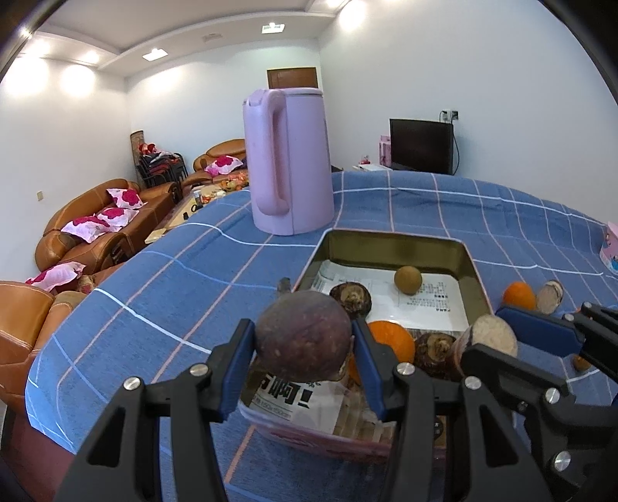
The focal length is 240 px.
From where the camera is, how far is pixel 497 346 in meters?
0.077

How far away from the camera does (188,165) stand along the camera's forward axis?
356.6cm

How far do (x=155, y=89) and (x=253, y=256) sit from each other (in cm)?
460.5

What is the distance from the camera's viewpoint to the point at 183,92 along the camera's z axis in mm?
2872

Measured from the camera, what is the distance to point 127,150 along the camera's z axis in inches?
110.67

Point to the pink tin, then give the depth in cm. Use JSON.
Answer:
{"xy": [391, 237], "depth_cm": 23.0}

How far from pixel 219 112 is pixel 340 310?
4338 mm

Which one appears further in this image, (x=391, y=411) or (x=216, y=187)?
(x=216, y=187)

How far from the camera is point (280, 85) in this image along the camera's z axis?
128.73 inches

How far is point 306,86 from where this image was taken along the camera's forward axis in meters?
3.376

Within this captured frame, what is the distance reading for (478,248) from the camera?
26.8cm

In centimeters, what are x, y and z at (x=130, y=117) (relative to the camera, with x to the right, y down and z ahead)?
(-307.3, -262.4, 275.0)

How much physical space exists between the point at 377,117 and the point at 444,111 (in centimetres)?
110.5

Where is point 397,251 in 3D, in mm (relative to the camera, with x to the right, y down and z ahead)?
(101, -14, 237)

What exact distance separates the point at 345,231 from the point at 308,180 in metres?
0.117

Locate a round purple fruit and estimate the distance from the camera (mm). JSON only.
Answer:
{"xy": [303, 334], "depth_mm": 96}

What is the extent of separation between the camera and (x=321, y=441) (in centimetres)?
8.4

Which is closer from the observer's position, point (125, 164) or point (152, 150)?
point (125, 164)

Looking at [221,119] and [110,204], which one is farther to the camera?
[221,119]
